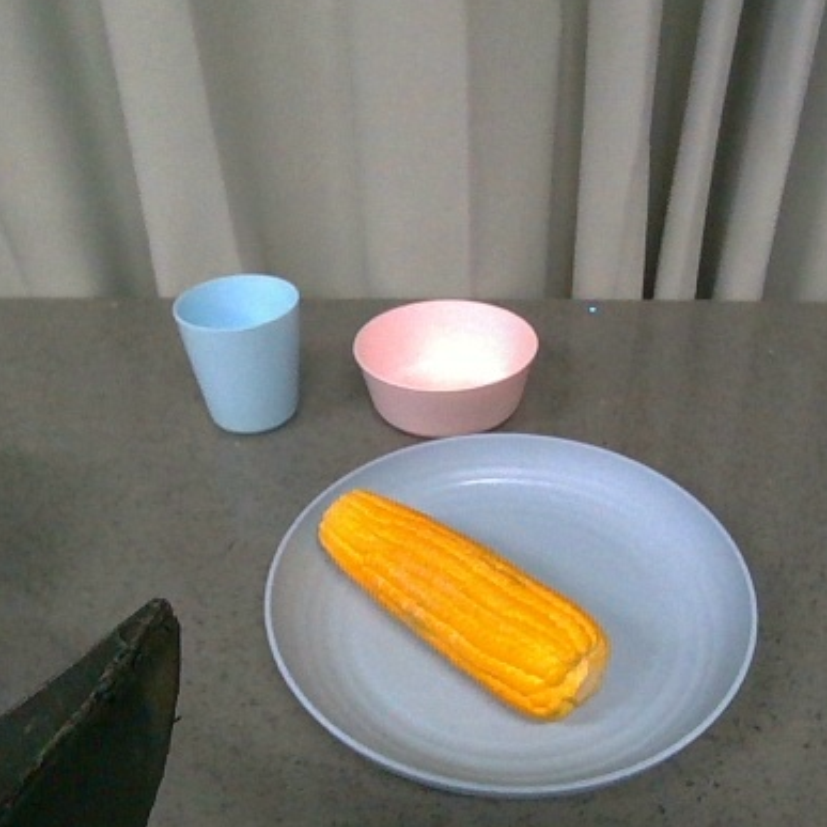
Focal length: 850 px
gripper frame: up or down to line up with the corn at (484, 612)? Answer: down
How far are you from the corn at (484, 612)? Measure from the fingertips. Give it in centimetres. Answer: about 26.7 cm
